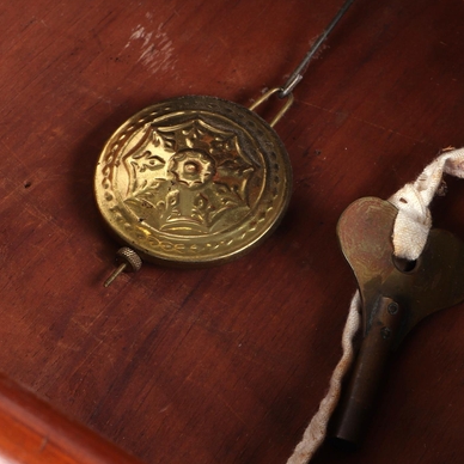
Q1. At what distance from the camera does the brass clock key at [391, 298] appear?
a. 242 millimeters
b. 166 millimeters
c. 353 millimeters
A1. c

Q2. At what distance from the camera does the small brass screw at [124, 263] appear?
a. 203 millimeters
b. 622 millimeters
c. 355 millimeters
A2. c

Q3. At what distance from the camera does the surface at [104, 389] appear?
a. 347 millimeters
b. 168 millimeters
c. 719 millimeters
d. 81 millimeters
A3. a

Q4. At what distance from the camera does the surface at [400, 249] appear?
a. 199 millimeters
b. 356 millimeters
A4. b

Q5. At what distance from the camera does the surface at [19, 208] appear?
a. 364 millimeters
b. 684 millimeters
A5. a

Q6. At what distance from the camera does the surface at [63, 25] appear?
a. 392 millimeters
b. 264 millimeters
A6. a

